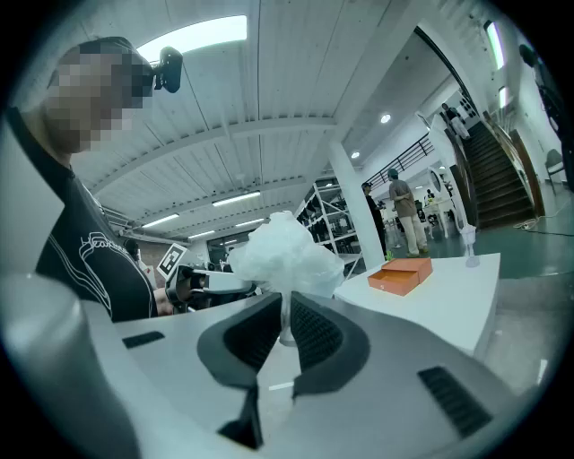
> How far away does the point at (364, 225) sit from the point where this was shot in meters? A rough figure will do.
1.9 m
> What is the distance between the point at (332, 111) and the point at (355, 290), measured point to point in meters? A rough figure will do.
2.4 m
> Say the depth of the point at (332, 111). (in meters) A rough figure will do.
1.7 m
